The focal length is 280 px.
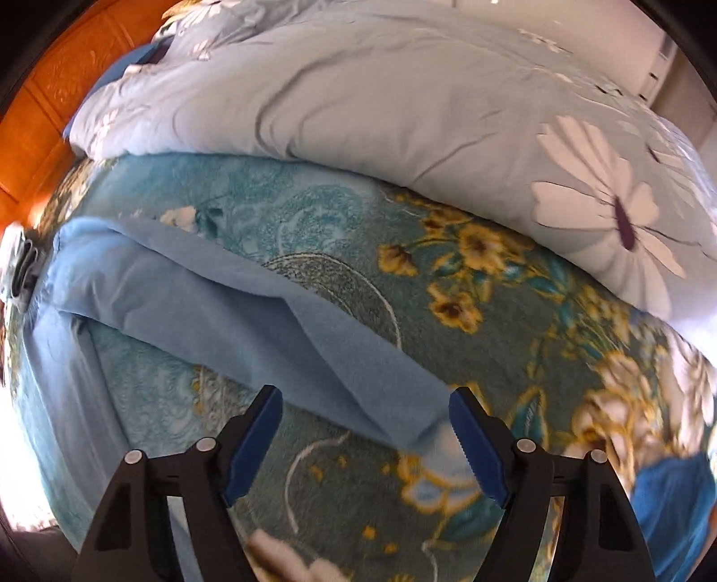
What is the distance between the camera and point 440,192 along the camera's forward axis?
0.194m

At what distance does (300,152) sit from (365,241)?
0.365 feet

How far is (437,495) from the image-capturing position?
147mm

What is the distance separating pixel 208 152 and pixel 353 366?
31.3 centimetres

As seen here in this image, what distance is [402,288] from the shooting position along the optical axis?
0.633ft

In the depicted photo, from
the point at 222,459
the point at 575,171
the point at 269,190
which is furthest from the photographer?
the point at 269,190

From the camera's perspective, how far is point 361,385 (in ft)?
0.550

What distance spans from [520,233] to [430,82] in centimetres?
17.6

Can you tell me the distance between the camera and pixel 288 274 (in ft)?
0.667

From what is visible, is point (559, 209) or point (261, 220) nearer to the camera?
point (559, 209)

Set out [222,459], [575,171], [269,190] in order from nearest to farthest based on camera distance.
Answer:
[222,459] → [575,171] → [269,190]

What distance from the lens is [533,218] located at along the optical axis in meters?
0.166

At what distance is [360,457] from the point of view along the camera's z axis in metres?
0.159

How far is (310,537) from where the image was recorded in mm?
141

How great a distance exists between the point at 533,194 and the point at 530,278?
66 millimetres

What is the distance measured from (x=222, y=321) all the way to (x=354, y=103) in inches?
8.78

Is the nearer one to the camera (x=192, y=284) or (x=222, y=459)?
(x=222, y=459)

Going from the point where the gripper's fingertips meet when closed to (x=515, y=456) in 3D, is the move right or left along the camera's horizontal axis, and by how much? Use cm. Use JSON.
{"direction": "right", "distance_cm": 4.7}

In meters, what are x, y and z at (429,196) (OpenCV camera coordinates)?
(0.053, -0.095, 0.203)

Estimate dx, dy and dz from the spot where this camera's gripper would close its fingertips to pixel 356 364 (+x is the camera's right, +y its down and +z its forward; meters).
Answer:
(-0.006, -0.005, 0.041)

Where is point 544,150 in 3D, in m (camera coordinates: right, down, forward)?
(0.149, -0.136, 0.161)

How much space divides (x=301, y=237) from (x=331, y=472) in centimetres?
17.6

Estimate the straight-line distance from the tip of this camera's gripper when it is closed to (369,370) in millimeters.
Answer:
40

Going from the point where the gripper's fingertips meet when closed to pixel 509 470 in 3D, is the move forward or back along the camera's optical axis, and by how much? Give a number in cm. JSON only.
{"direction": "back", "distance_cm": 6.4}

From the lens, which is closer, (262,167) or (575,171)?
(575,171)

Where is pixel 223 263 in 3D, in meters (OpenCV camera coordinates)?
(-0.113, -0.042, 0.200)

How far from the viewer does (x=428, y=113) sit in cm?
18.4
